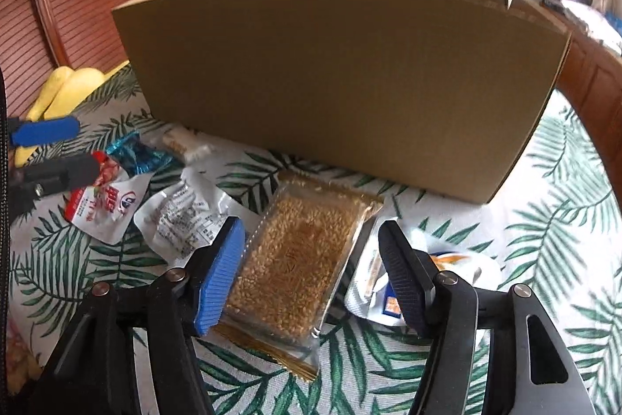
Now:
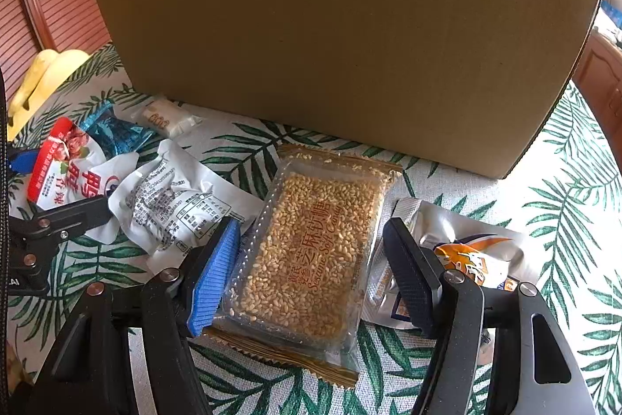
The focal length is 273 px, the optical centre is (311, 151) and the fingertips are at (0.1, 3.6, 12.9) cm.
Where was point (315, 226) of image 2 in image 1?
[298, 242]
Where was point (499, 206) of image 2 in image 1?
[482, 229]
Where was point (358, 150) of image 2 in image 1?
[352, 179]
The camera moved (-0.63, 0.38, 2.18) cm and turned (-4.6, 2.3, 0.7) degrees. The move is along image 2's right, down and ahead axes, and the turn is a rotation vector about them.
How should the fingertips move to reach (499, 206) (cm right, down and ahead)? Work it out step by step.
Match in image 1: (482, 229)
Lens distortion: too large to triangulate
Estimated depth ≈ 12.5 cm
Right of the camera ≈ 10.7 cm
Down from the camera ≈ 3.1 cm
Offset = (right, down, depth) - fingertips = (10.7, 3.1, 12.5) - (0.1, 3.6, 12.9) = (10.6, -0.5, -0.4) cm
Is that point where the fingertips would close? no
